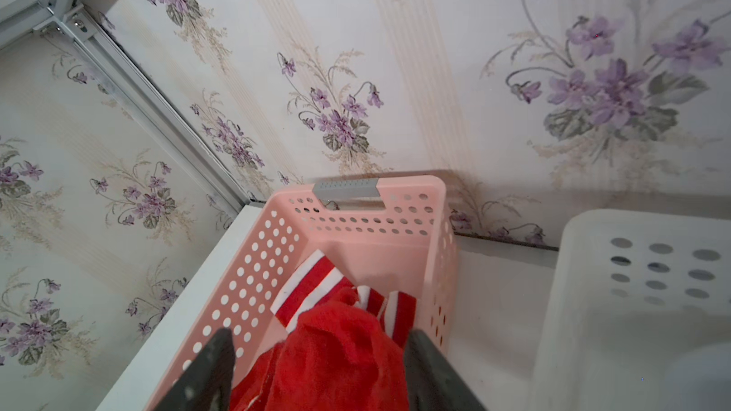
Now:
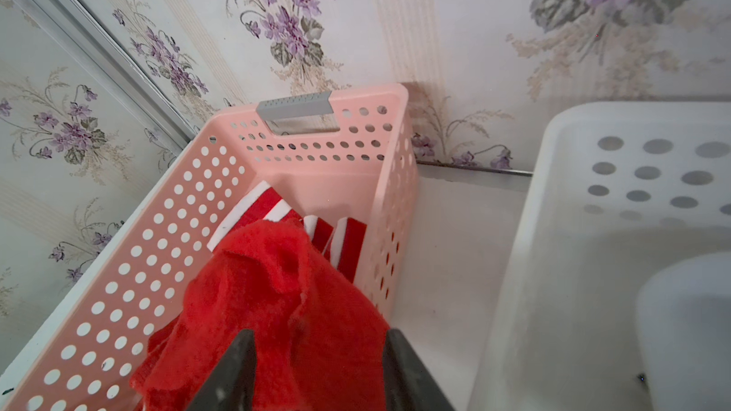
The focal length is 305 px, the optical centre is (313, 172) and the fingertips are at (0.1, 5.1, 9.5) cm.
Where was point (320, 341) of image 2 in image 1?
[395, 408]
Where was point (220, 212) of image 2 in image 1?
[279, 277]
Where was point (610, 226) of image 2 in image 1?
[636, 308]
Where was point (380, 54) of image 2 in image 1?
[418, 147]
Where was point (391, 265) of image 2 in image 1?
[440, 336]
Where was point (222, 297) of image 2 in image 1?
[310, 366]
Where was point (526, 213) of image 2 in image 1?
[553, 301]
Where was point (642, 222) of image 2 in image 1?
[664, 307]
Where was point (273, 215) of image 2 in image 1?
[327, 281]
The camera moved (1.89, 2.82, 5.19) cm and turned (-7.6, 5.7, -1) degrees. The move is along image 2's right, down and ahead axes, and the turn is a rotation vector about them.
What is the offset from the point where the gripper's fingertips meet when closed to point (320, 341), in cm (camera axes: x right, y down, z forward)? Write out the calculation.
Same point in image 1: (395, 408)
Lens distortion: small
With the camera's turn undone = (395, 408) rotated by (7.6, -5.7, 1) degrees = (354, 346)
Parallax in x = 354 - 320 = 34 px
Pixels from centre = 354 - 313 = 41 px
Depth = (focal length · move right - pixels from centre · move ahead) / parallax = (305 · 1.89 - 41 · 5.19) / 34 = (576.45 - 212.79) / 34 = 363.66 / 34 = 10.7 cm
Right of the camera ≈ 0.3 cm
Down from the camera ≈ 5.5 cm
From the fingertips = (right, down, depth) - fingertips = (0.3, 5.5, 10.7) - (0.1, 5.1, 9.5) = (0.2, 0.4, 1.2) cm
If I closed now, would that point be between the fingertips? maybe
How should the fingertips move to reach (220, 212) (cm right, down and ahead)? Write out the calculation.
Same point in image 1: (279, 277)
Lens distortion: small
With the camera's turn undone = (279, 277) rotated by (7.6, -5.7, 1) degrees = (248, 234)
Parallax in x = 248 - 220 = 28 px
Pixels from centre = 248 - 313 = -65 px
Depth = (focal length · move right - pixels from centre · move ahead) / parallax = (305 · 1.89 - (-65) · 5.19) / 28 = (576.45 - (-337.35)) / 28 = 913.8 / 28 = 32.6 cm
Right of the camera ≈ -9.9 cm
Down from the camera ≈ 4.0 cm
From the fingertips = (right, down, depth) - fingertips = (-9.9, 4.0, 32.6) - (0.1, 5.1, 9.5) = (-10.0, -1.1, 23.1) cm
If I closed now, would that point be between the fingertips? no
